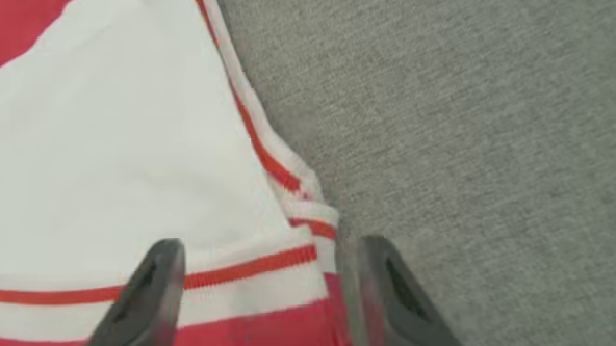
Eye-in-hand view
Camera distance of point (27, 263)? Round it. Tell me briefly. 14 cm from the camera.
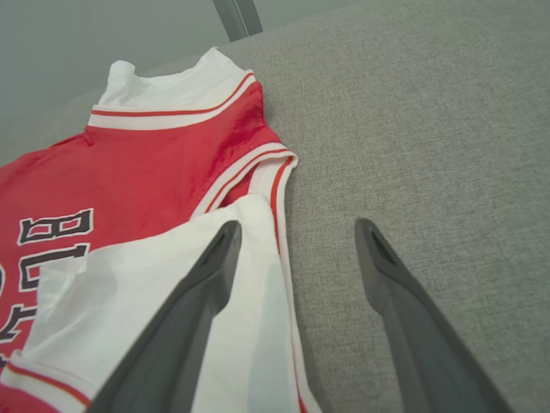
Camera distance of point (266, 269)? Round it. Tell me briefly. 13 cm from the camera.
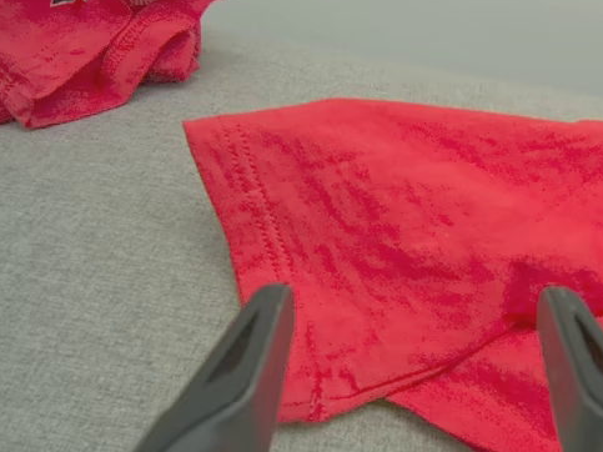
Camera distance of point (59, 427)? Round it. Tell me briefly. 18 cm from the camera.
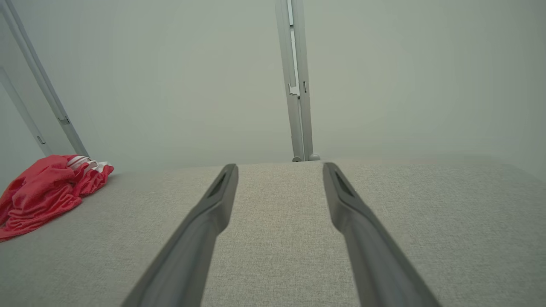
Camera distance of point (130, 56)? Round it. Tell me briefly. 74 cm from the camera.
